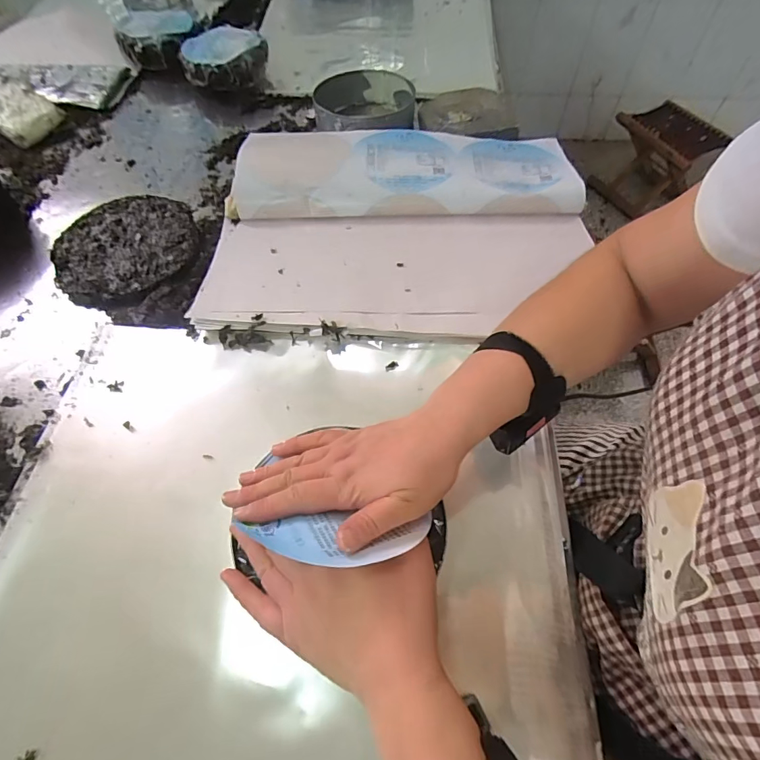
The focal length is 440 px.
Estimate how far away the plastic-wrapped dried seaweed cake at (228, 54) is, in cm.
88.4
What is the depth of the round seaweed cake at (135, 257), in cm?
62.4
